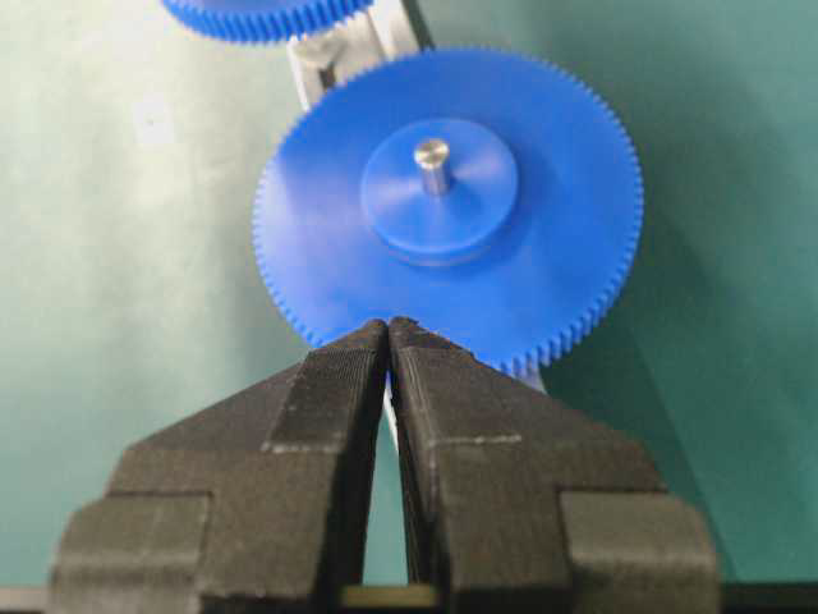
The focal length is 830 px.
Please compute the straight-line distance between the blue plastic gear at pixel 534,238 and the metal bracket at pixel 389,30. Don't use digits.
fifteen centimetres
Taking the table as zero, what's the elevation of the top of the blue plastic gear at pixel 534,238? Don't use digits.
six centimetres
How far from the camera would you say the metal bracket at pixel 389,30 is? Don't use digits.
thirty-nine centimetres
